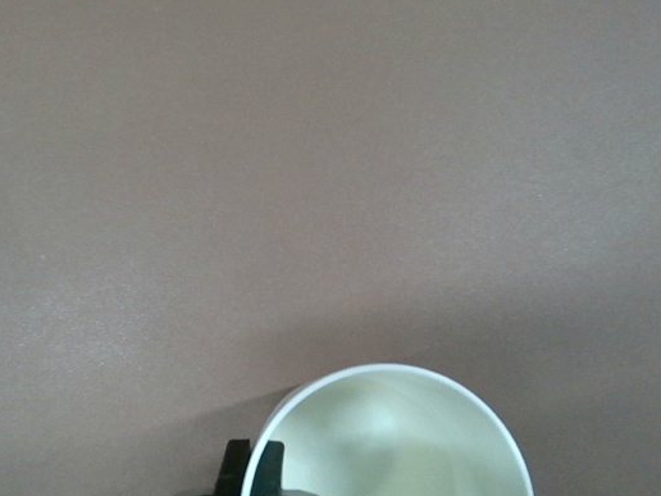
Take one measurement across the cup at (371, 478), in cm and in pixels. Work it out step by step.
Physical span ≈ 8.4 cm
Endpoints: (244, 481), (527, 475)
Apparent span = √((527 - 244)² + (481 - 475)²) = 283 px
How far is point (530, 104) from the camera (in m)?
0.218
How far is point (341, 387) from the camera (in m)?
0.203
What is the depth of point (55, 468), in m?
0.202
